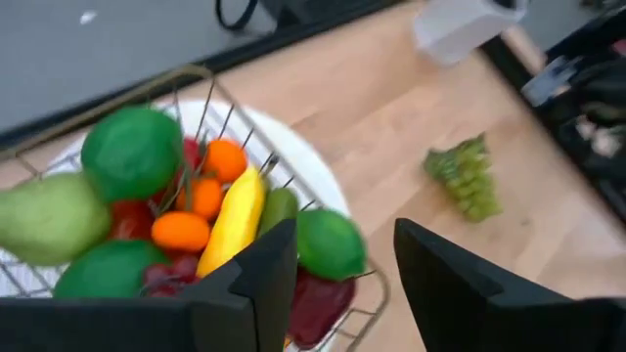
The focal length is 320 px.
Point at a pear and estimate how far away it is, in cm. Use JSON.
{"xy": [44, 220], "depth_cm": 21.5}
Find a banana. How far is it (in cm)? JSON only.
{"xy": [233, 217], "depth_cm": 26.2}
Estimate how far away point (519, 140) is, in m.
0.618
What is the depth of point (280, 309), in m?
0.079
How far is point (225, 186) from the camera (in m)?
0.292
